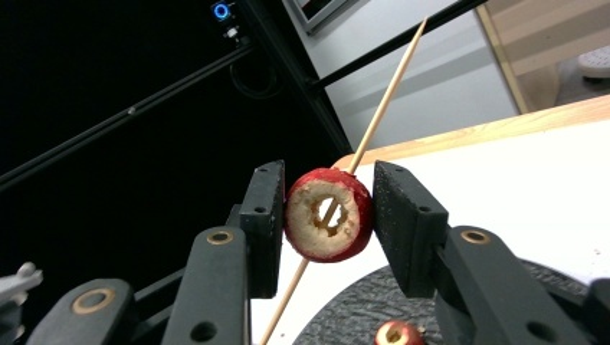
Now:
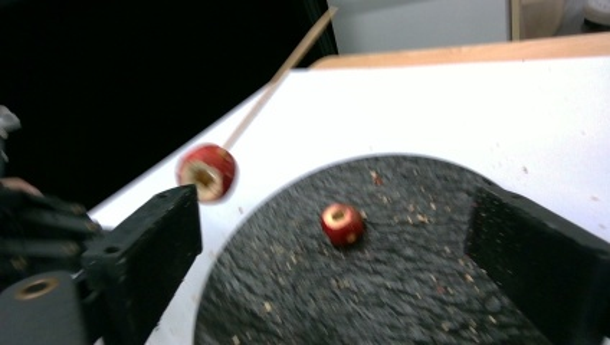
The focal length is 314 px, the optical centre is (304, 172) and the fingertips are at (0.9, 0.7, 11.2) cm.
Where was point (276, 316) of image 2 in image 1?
out of view
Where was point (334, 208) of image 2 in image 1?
[387, 327]
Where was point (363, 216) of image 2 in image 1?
[421, 330]
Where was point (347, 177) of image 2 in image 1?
[392, 284]
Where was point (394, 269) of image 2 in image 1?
out of view
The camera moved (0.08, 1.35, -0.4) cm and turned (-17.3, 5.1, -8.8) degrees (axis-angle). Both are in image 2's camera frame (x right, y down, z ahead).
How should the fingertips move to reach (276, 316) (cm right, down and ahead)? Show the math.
Same point in image 1: out of view, so can't triangulate
Estimated depth ≈ 19.6 cm
Right of the camera = (x − centre x) × depth / focal length = (276 − 304) × 19.6 / 314 = -1.7 cm
Down from the camera = (y − centre y) × depth / focal length = (316 − 172) × 19.6 / 314 = 9.0 cm
From the fingertips = (right, down, depth) − fingertips = (-1.7, 9.0, 19.6) − (0.9, 0.7, 11.2) = (-2.6, 8.3, 8.4) cm
If I closed now, would that point be between the fingertips? no
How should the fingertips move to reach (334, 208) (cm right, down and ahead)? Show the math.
Same point in image 1: (387, 327)
Lens distortion: small, but the parallax is too slight for a reliable depth
Estimated depth ≈ 22.6 cm
Right of the camera = (x − centre x) × depth / focal length = (334 − 304) × 22.6 / 314 = 2.2 cm
Down from the camera = (y − centre y) × depth / focal length = (208 − 172) × 22.6 / 314 = 2.6 cm
From the fingertips = (right, down, depth) − fingertips = (2.2, 2.6, 22.6) − (0.9, 0.7, 11.2) = (1.3, 1.9, 11.4) cm
If I closed now, would that point be between the fingertips? no
